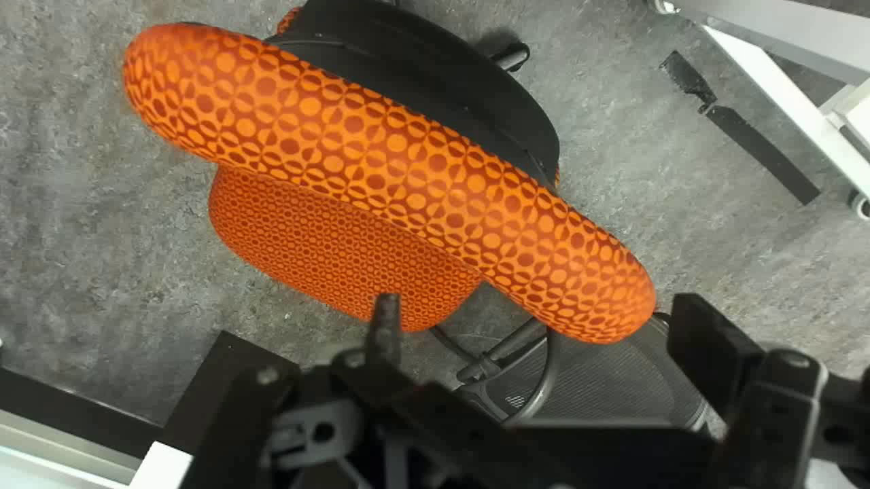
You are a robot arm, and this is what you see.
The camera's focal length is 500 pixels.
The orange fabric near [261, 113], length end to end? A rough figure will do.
43 centimetres
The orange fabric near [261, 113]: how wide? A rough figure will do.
8 centimetres
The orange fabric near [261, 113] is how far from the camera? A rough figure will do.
32 centimetres
